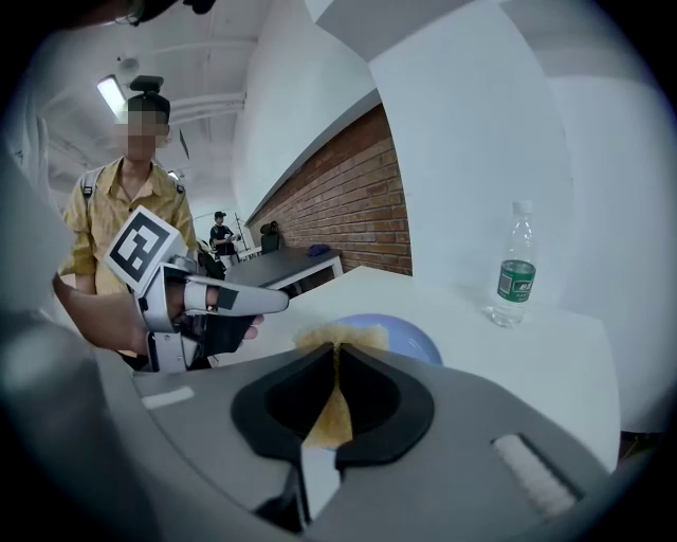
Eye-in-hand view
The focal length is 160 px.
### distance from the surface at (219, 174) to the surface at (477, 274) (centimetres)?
~585.6 cm

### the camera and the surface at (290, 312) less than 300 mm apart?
no

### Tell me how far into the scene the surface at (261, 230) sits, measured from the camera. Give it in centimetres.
~222.8 cm

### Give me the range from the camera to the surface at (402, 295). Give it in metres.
~0.420 m

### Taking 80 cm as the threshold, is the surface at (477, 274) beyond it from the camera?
no

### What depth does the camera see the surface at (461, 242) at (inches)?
~13.4 in

